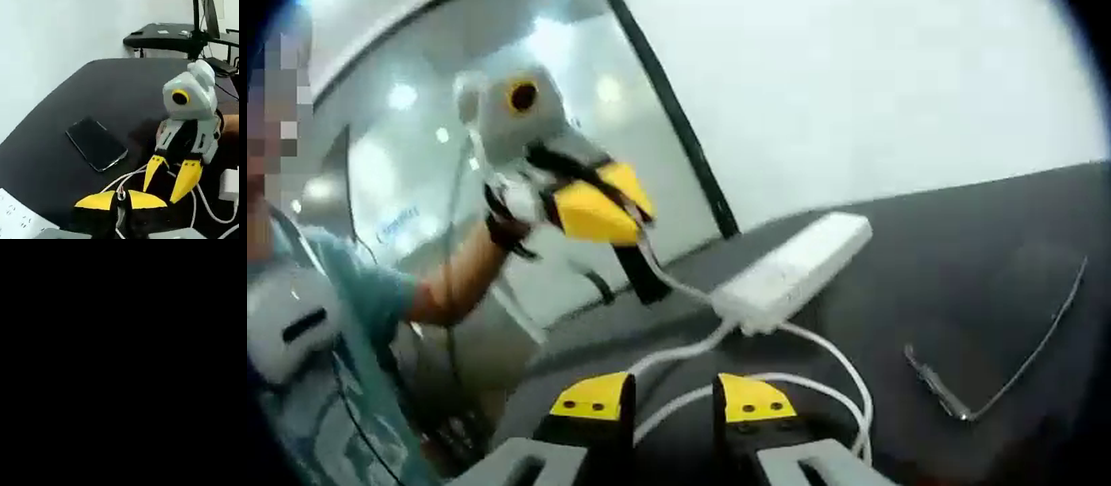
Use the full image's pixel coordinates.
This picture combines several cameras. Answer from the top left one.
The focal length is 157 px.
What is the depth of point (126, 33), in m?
1.199
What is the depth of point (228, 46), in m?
1.043
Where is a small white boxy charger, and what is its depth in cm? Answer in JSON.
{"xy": [232, 185], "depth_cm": 17.7}
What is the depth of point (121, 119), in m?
0.390
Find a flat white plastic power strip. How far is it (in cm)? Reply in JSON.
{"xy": [13, 215], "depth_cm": 19.1}
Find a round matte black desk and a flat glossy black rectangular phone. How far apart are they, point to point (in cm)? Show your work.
Round matte black desk: at (50, 143), depth ≈ 36.4 cm
Flat glossy black rectangular phone: at (95, 143), depth ≈ 34.0 cm
Offset in the image plane ≈ 12.2 cm
Depth offset = 36.4 - 34.0 = 2.4 cm
Distance = √(offset in the image plane² + depth offset²) = √(12.2² + 2.4²) = 12.4 cm
